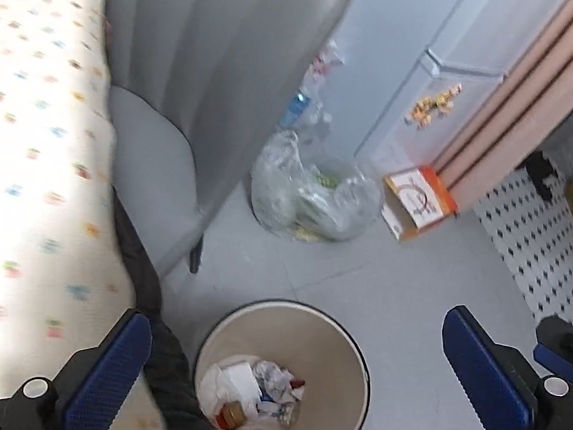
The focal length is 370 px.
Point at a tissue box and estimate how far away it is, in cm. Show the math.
Pixel: (419, 201)
Edge pixels: (396, 173), (430, 228)
Apparent size = sqrt((430 - 396)**2 + (228 - 173)**2) = 65 px
True size ~ 22.0 cm
Distance = focal length * true size / apparent size = 370 * 22.0 / 65 = 125.2 cm
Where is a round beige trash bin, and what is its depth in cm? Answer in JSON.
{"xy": [289, 334], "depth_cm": 56.0}
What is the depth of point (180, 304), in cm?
84.5
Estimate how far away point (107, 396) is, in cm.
7.7
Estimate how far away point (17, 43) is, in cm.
17.8
